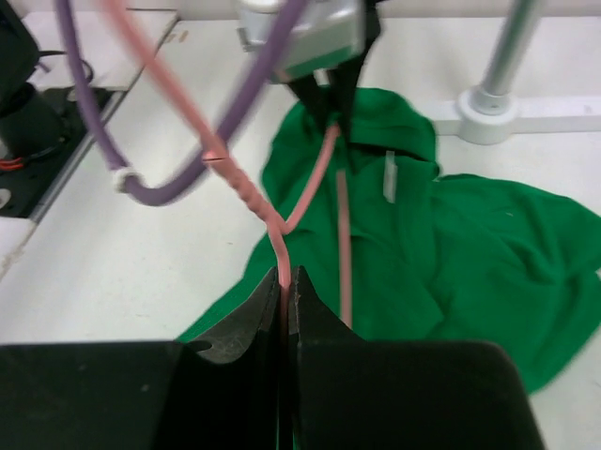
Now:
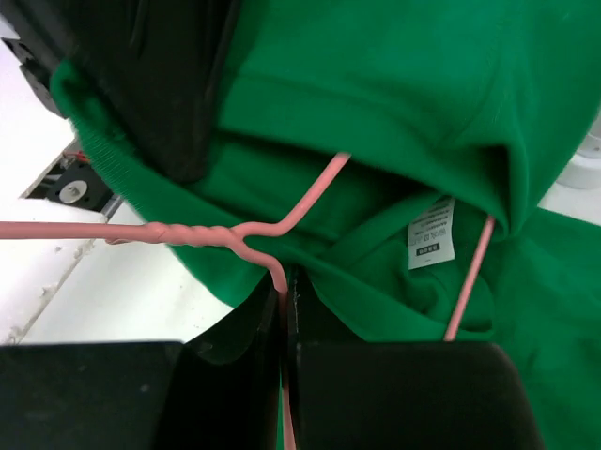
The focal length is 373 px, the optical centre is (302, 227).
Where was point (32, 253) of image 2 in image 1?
out of view
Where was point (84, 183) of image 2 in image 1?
[7, 191]
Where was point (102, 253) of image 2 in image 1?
[33, 258]
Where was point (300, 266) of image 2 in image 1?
moved
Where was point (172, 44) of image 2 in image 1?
moved
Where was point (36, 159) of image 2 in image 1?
out of view
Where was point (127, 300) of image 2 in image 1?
[63, 301]
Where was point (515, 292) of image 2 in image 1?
[429, 237]
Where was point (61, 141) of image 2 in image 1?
out of view
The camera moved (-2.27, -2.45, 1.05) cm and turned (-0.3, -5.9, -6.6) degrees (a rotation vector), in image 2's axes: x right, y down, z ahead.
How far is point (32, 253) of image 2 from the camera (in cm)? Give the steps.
Same point in image 1: out of view, so can't triangulate
Estimated depth: about 36.1 cm
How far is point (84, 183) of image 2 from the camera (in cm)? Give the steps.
Same point in image 1: (7, 191)
Lens distortion: small
With the camera's turn undone = (7, 191) rotated by (0.3, 5.9, 6.6) degrees = (70, 162)
Shift in y = 162 - 183 = -21 px
Pixels from centre = 162 - 227 = -65 px
Depth = (focal length * move down - pixels from centre * move ahead) / shift = (373 * (-2.45) - (-65) * 1.05) / (-21) = (-913.85 - (-68.25)) / (-21) = -845.6 / (-21) = 40.3 cm
